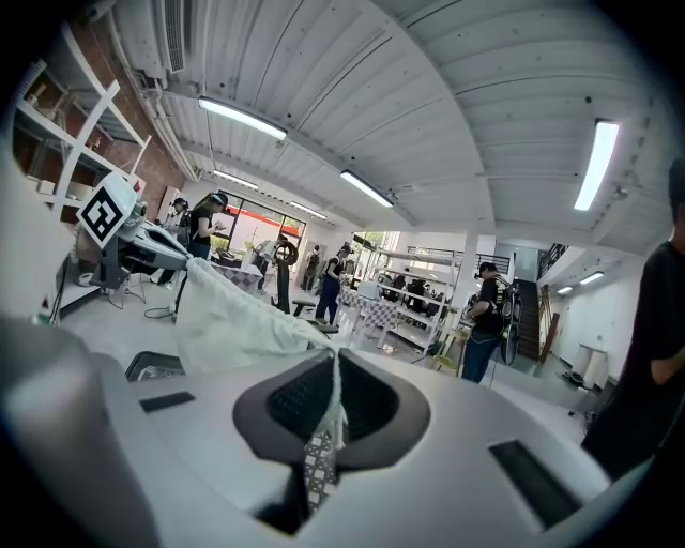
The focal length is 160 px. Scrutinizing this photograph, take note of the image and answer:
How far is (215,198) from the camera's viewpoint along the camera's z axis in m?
1.474

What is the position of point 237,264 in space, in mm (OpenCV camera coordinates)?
(-1141, -51, 1615)

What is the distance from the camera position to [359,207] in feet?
13.682

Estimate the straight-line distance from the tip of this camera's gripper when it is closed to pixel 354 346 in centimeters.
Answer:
263.3

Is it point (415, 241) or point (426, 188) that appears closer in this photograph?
point (426, 188)

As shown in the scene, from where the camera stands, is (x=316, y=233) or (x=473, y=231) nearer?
(x=473, y=231)

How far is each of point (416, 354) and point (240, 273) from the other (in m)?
3.047

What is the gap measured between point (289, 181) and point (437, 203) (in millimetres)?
3434

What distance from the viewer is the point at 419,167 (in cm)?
203.5

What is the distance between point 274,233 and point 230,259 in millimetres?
3393

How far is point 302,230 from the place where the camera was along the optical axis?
487.9 centimetres

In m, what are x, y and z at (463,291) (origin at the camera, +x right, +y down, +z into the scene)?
(2.449, 0.438, 2.721)

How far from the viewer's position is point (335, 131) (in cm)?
180.7

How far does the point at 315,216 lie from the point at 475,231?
4.208 meters

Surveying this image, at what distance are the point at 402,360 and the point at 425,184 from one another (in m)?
2.881

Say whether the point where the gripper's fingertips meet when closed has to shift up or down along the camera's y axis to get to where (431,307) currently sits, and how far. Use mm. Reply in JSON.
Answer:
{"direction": "down", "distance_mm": 844}

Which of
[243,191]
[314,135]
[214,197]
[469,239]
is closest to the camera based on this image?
[214,197]

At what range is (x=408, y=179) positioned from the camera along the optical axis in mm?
2401

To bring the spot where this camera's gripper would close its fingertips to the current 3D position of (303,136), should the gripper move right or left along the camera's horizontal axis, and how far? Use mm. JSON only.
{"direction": "left", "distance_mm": 539}

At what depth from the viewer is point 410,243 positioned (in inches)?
190.92

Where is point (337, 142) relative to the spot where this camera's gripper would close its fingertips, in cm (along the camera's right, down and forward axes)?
(-2.7, -193.2, 192.8)

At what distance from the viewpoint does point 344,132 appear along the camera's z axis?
5.871 ft

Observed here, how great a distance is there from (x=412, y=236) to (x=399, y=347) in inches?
135.31

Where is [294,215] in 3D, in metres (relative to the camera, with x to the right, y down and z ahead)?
(-1.393, -1.665, 4.753)

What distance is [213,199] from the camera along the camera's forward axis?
1461 millimetres

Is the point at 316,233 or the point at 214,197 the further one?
the point at 316,233

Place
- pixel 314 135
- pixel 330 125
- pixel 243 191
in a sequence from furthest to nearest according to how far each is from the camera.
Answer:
pixel 243 191 > pixel 314 135 > pixel 330 125
